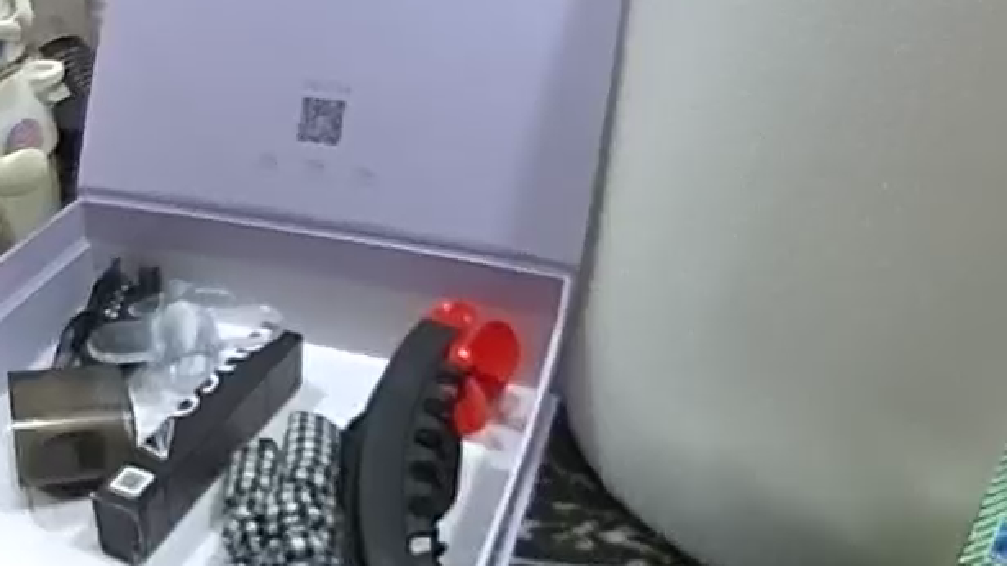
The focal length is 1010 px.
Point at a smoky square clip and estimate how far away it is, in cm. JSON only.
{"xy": [67, 427], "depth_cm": 33.9}
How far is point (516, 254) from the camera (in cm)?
38.8
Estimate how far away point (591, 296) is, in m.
0.374
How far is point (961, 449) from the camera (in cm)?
25.9
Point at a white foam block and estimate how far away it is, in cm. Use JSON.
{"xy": [937, 206], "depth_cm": 23.3}
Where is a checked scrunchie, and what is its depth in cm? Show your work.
Pixel: (285, 540)
Edges: (219, 536), (339, 533)
Span in the image = sqrt((339 - 219)^2 + (536 - 533)^2) = 120 px
True span: about 3.8 cm
Depth = focal length * true span / span in the image = 1010 * 3.8 / 120 = 32.0 cm
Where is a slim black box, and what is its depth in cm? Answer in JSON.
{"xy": [200, 442], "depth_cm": 34.4}
